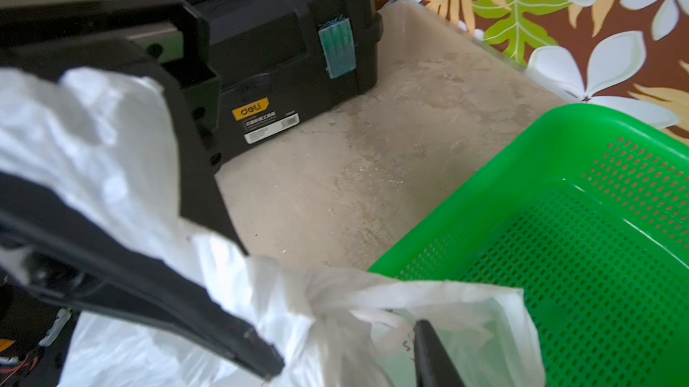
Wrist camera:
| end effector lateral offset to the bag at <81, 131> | left by 2.0 in |
